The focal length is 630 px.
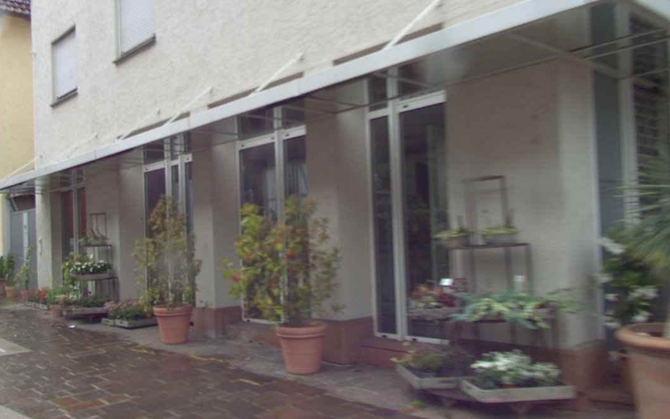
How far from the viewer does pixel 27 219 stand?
14299mm

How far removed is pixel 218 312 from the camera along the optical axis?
26.7 feet

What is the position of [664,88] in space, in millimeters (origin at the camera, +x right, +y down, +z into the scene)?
(2955, -1068, 6328)

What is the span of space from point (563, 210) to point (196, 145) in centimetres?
505

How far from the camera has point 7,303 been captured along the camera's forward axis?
45.1ft

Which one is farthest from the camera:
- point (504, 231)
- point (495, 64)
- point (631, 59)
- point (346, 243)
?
point (346, 243)

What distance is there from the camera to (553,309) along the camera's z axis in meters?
4.68

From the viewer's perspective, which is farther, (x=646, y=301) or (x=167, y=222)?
(x=167, y=222)

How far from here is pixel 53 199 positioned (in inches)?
508

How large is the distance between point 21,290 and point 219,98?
961 centimetres

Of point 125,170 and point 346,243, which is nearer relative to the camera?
point 346,243

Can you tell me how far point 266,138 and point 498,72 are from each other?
351 cm

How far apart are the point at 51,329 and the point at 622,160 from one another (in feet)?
34.2

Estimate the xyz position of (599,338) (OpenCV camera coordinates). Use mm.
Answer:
(1997, 964, 5190)

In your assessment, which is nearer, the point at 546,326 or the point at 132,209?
the point at 546,326

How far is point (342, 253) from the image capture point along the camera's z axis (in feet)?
21.6

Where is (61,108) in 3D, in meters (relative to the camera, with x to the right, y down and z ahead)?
(-5.64, -2.05, 12.35)

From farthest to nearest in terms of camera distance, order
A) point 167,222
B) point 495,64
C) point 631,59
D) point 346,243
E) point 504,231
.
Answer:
point 167,222 → point 346,243 → point 631,59 → point 495,64 → point 504,231

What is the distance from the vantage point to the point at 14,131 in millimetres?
16041

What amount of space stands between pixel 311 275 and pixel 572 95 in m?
2.79

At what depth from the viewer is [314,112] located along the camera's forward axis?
6837 mm

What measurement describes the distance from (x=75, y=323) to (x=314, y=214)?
5955mm

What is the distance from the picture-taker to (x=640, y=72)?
596 cm
